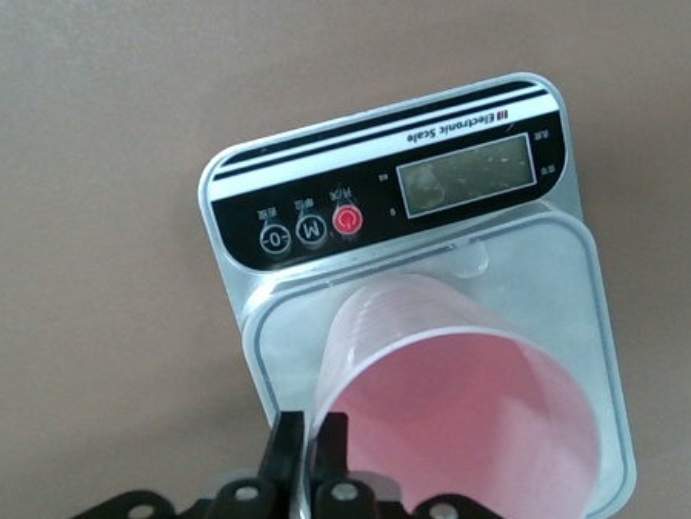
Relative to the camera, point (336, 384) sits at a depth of 15.1 centimeters.
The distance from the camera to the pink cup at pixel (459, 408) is 22.6 centimeters.
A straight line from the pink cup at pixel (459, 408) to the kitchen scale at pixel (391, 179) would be 9.1 centimeters long.
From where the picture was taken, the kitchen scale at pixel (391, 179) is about 23.2 centimeters away.
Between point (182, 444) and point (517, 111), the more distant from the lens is point (182, 444).
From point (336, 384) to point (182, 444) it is 15.2 centimeters.
